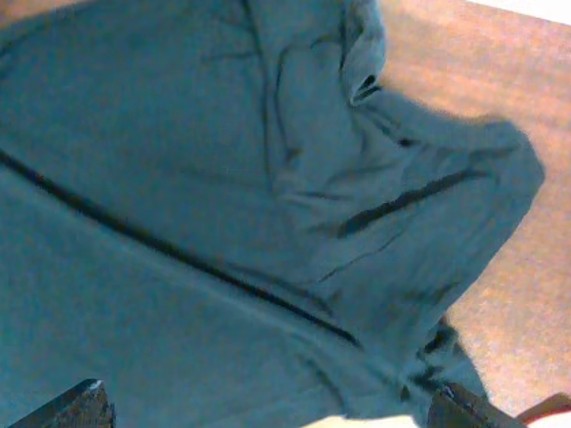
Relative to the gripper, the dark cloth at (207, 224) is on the left.
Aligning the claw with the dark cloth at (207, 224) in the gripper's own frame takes 6.3 cm left and 9.6 cm down.
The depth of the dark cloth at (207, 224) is 44.4 cm.
